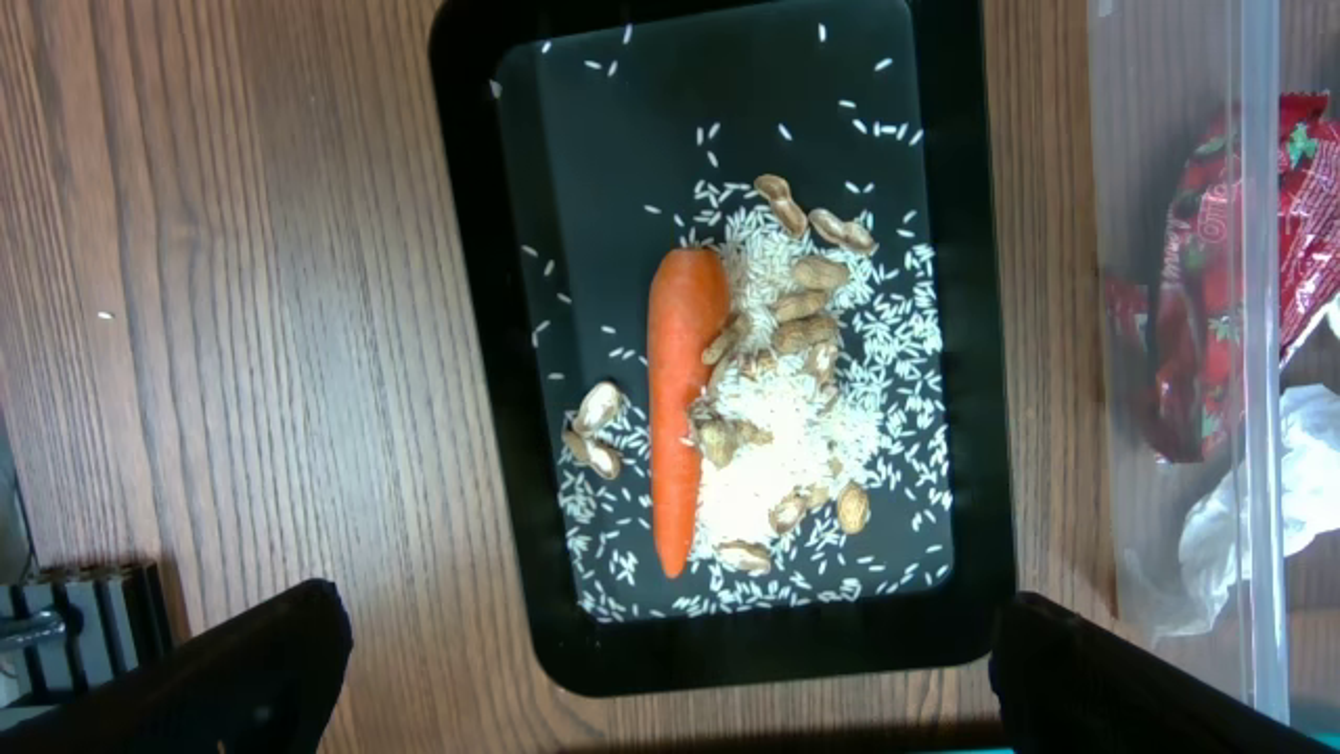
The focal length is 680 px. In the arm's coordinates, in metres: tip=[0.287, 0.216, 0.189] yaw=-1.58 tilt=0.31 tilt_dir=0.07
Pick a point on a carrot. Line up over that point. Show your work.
Carrot: at (691, 290)
Spot straight below the gripper: (682, 405)
Error right in the image ~ 0.003 m
Error up in the image ~ 0.044 m
Image right, in the arm's axes = (cos(yaw), sin(yaw)) = (cos(-1.58), sin(-1.58)) = (-0.009, -1.000)
Image up, in the arm's axes = (-sin(yaw), cos(yaw)) = (1.000, -0.009)
Move = error right * image right + error up * image up = 0.003 * (-0.009, -1.000) + 0.044 * (1.000, -0.009) = (0.044, -0.003) m
Goal = tip + move = (0.287, 0.216) + (0.044, -0.003) = (0.331, 0.213) m
Length of the move = sqrt(0.044**2 + (-0.003)**2) = 0.044 m
Already lined up (within 0.02 m)? 0.044 >= 0.02, so no
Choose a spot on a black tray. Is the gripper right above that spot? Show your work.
Black tray: at (924, 629)
Spot straight below the gripper: (682, 405)
Error right in the image ~ 0.106 m
Error up in the image ~ -0.102 m
Image right, in the arm's axes = (cos(yaw), sin(yaw)) = (cos(-1.58), sin(-1.58)) = (-0.009, -1.000)
Image up, in the arm's axes = (-sin(yaw), cos(yaw)) = (1.000, -0.009)
Move = error right * image right + error up * image up = 0.106 * (-0.009, -1.000) + (-0.102) * (1.000, -0.009) = (-0.103, -0.105) m
Goal = tip + move = (0.287, 0.216) + (-0.103, -0.105) = (0.184, 0.111) m
Length of the move = sqrt((-0.103)**2 + (-0.105)**2) = 0.147 m
Lined up (within 0.02 m)? 0.147 >= 0.02, so no
